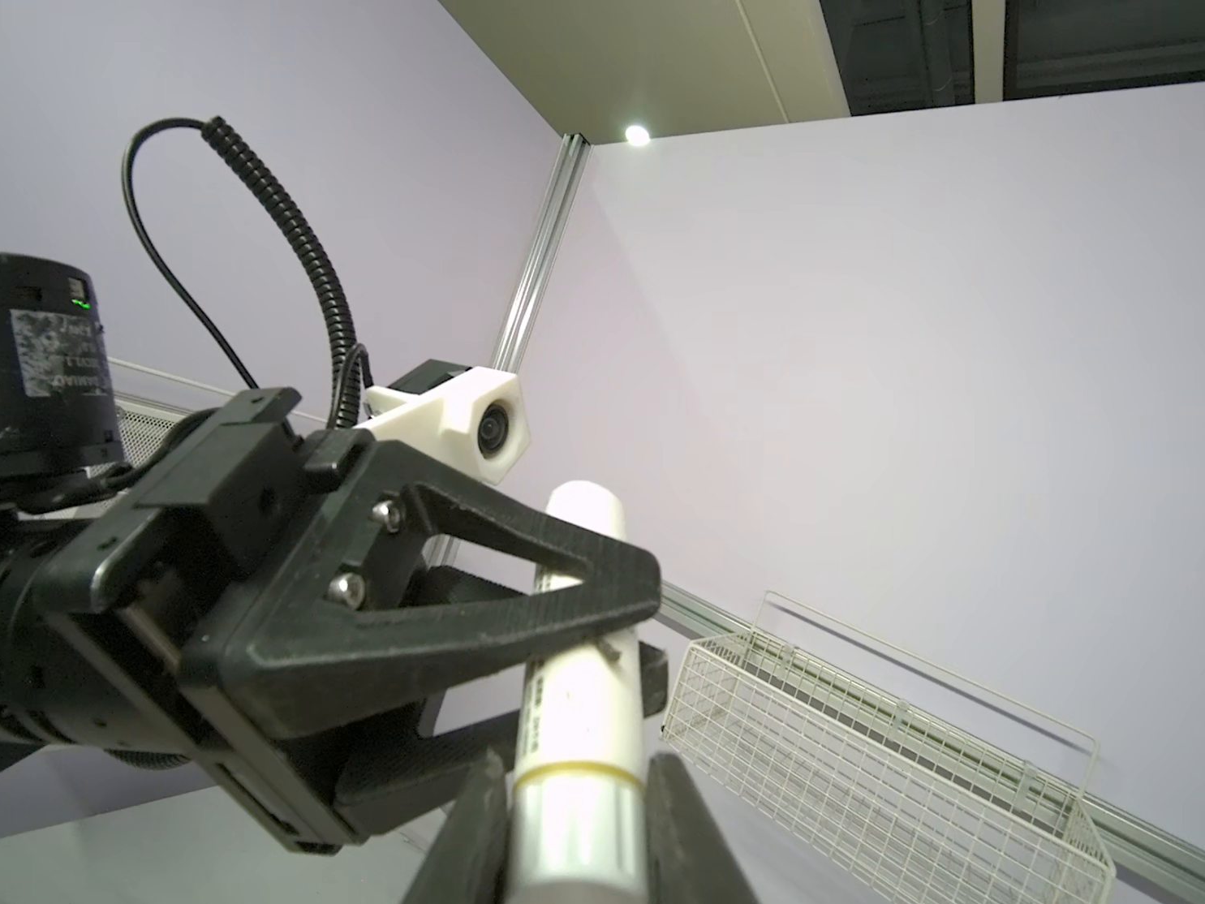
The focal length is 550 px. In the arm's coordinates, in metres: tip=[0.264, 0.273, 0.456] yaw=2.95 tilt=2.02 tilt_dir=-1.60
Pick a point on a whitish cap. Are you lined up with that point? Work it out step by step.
Whitish cap: at (576, 853)
Going straight down, the gripper lands at: (575, 787)
Gap right in the image ≈ 0.001 m
Gap up in the image ≈ -0.013 m
Image right, in the arm's axes = (cos(yaw), sin(yaw)) = (cos(2.95), sin(2.95)) = (-0.982, 0.190)
Image up, in the arm's axes = (-sin(yaw), cos(yaw)) = (-0.190, -0.982)
Move = gap right * image right + gap up * image up = 0.001 * (-0.982, 0.190) + (-0.013) * (-0.190, -0.982) = (0.001, 0.013) m
Target = tip + move = (0.264, 0.273) + (0.001, 0.013) = (0.265, 0.286) m
Length of the move = sqrt(0.001^2 + 0.013^2) = 0.013 m
Lined up (within 0.02 m)? 0.013 < 0.02, so yes
